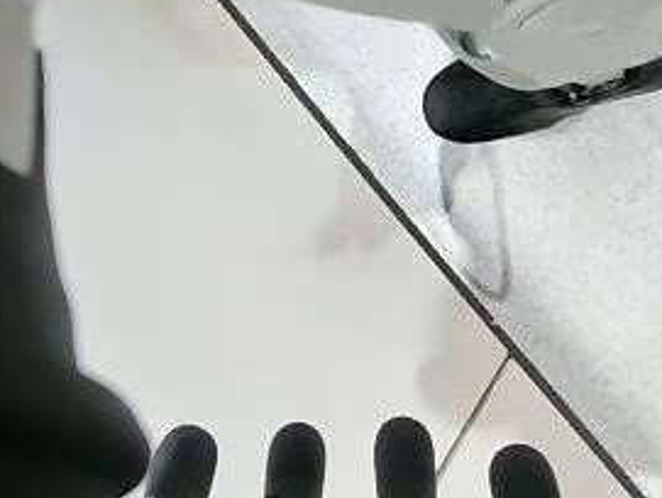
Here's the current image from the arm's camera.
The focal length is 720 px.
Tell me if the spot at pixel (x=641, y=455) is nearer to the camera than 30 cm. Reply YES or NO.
NO
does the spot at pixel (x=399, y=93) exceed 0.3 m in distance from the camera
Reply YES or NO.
YES
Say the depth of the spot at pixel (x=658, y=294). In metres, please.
About 0.584 m from the camera.
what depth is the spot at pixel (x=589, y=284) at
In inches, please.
Looks like 23.9 in.
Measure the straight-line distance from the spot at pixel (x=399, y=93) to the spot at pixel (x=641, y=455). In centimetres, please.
Estimated: 37.7 cm.
